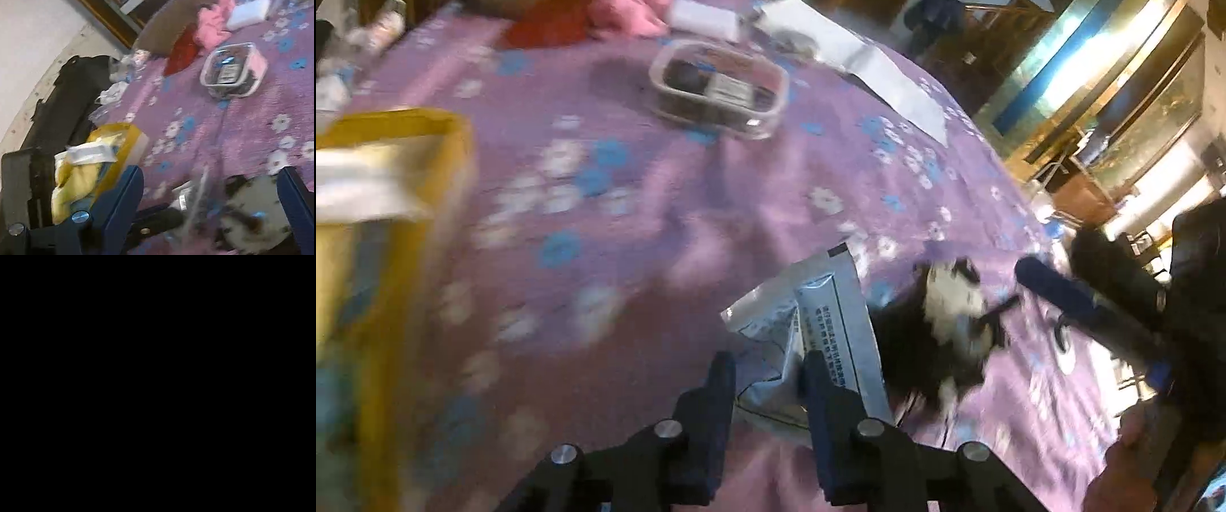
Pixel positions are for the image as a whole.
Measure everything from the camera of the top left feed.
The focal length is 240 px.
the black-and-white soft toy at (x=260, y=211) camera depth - 138 mm
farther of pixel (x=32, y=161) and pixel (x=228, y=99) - pixel (x=228, y=99)
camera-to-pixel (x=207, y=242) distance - 211 mm
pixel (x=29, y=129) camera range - 1397 mm
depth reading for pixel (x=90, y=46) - 1746 mm
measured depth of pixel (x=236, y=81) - 278 mm
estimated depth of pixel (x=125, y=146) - 381 mm
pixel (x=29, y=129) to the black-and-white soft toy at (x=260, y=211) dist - 1550 mm
